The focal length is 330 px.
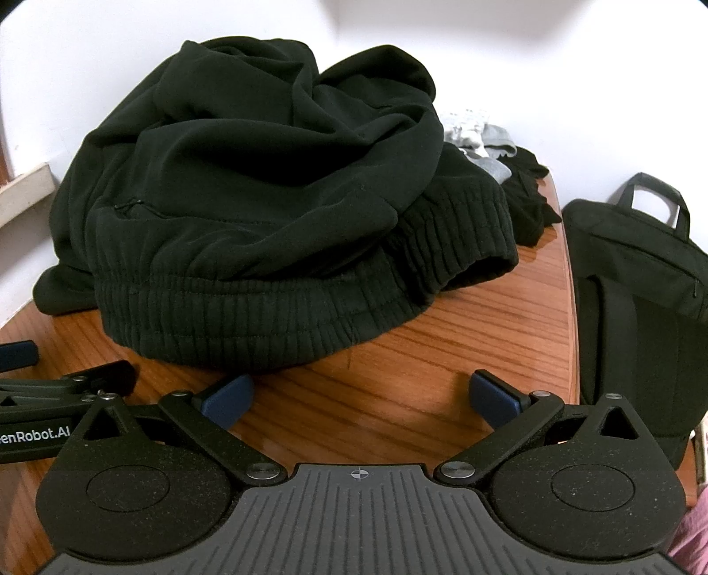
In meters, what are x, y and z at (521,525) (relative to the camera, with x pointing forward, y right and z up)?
(0.040, 0.026, -0.036)

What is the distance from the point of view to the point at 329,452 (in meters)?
0.132

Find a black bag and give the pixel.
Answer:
(633, 301)

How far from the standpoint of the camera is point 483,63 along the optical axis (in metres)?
0.418

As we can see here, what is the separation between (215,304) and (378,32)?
1.865ft

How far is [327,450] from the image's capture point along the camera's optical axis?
13.4 centimetres

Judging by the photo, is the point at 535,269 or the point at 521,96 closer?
the point at 535,269

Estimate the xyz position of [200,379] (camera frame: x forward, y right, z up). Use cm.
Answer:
(15.9, -8.7, -4.2)

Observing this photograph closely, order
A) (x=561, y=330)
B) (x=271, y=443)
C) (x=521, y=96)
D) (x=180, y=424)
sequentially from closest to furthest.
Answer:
1. (x=180, y=424)
2. (x=271, y=443)
3. (x=561, y=330)
4. (x=521, y=96)

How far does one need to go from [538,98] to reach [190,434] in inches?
24.32

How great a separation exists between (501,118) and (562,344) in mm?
466

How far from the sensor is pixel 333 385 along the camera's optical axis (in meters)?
0.158

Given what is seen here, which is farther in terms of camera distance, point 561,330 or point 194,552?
point 561,330

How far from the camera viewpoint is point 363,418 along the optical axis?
14.5 cm

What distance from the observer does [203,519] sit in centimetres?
4.1

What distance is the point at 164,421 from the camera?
7.5 cm

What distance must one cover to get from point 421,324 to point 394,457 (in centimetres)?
8.1

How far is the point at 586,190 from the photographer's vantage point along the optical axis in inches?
18.92
